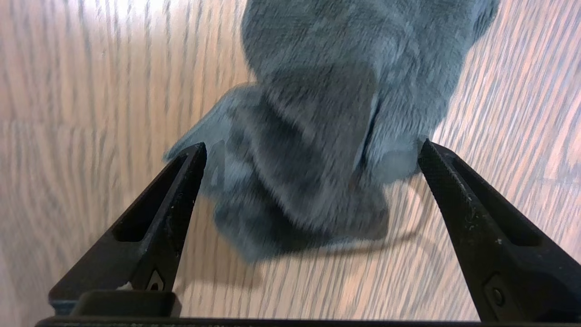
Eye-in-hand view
(1) What depth does the camera see pixel (17, 68) at (millimeters)? Number only.
Solution: 171
(2) Measure pixel (210, 86) to pixel (525, 13), straight line. [millimeters] Number only.
Solution: 187
(3) distance camera pixel (488, 60)
[millimeters] Number only.
Solution: 168
(4) Estimate, in the real 3D scene, the distance from pixel (488, 60) to pixel (142, 31). [millimeters] Number only.
Solution: 201
(5) How far does pixel (210, 86) lie from the point of view of this shot (millimeters)? Number only.
Solution: 173
